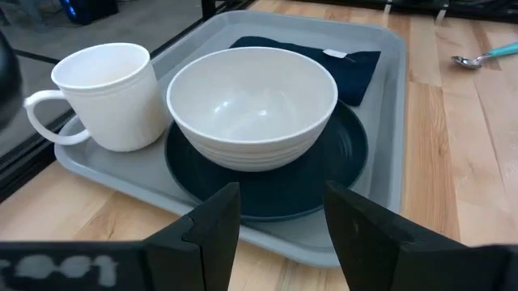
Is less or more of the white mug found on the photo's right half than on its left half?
Less.
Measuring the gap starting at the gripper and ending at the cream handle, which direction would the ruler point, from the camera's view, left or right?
Left.
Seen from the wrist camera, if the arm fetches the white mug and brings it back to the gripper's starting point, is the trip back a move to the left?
No.
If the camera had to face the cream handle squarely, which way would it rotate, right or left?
Left.
